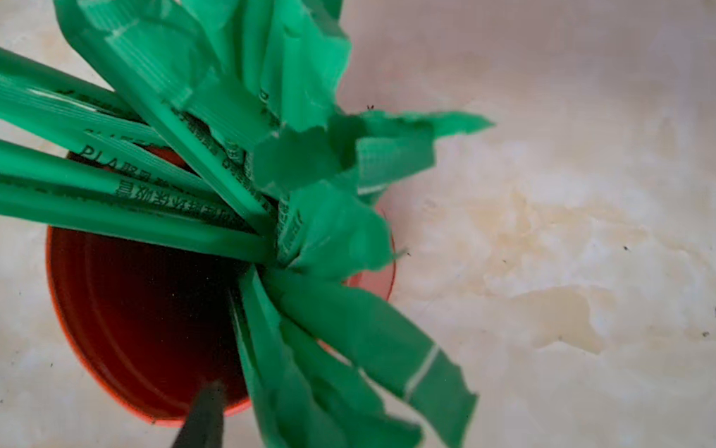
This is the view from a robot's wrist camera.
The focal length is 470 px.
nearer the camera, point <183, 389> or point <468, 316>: point <183, 389>
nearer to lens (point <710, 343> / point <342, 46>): point <342, 46>
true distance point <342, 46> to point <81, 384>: 312 mm
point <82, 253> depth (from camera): 153 mm
